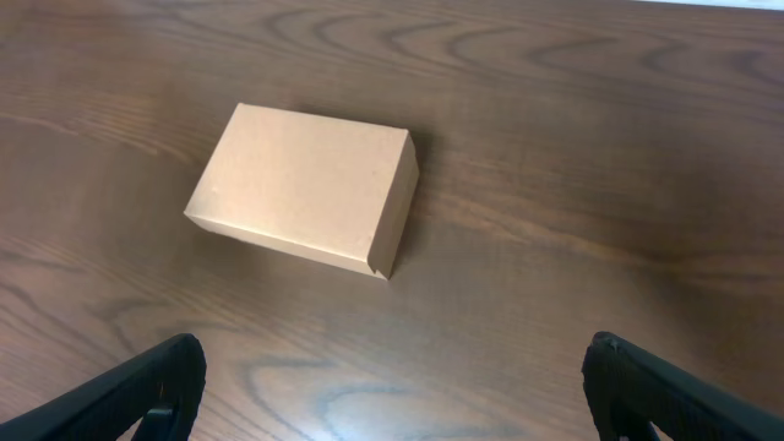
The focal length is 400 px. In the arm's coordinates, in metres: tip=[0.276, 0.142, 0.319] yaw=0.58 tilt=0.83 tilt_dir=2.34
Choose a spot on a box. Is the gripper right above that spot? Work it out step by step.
Box: at (306, 185)
Where the gripper would land: (454, 374)
Offset right in the image ≈ -0.124 m
Offset up in the image ≈ 0.165 m
Image right, in the arm's axes = (cos(yaw), sin(yaw)) = (cos(0.58), sin(0.58)) = (0.836, 0.548)
Image up, in the arm's axes = (-sin(yaw), cos(yaw)) = (-0.548, 0.836)
Move = offset right * image right + offset up * image up = -0.124 * (0.836, 0.548) + 0.165 * (-0.548, 0.836) = (-0.194, 0.070) m
Goal = tip + move = (0.276, 0.142) + (-0.194, 0.070) = (0.082, 0.212) m
Distance to move = sqrt((-0.194)^2 + 0.070^2) = 0.206 m
Lined up (within 0.02 m)? 0.206 >= 0.02, so no
